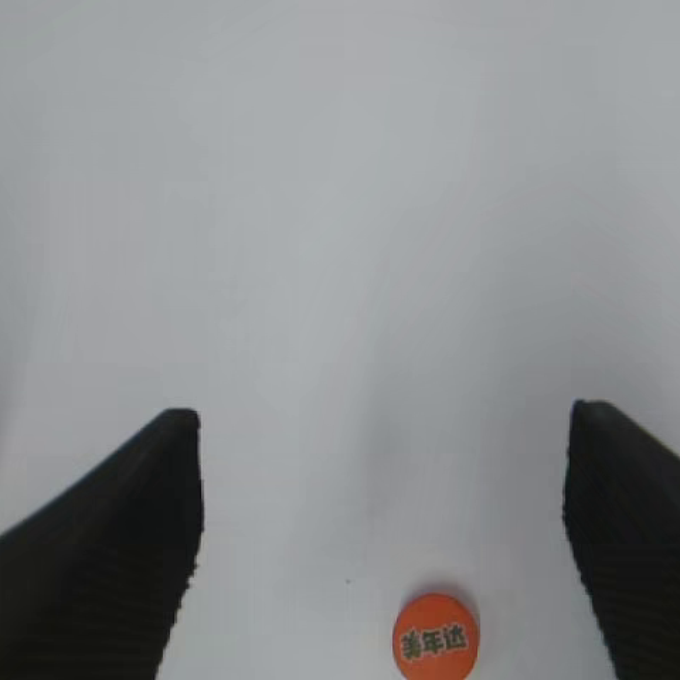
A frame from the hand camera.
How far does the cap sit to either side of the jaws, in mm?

Right 17 mm.

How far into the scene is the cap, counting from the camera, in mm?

~226 mm.

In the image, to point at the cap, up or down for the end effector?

Down.

